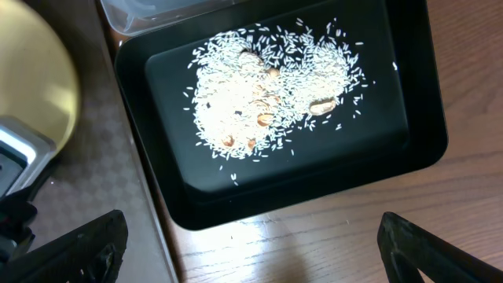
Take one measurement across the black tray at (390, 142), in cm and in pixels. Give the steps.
Real span: about 27.6 cm
Opposite edges: (137, 139), (434, 57)
Apparent span = sqrt((434 - 137)^2 + (139 - 57)^2) = 308 px
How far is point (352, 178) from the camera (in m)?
0.26
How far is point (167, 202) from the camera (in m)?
0.25
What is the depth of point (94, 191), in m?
0.28
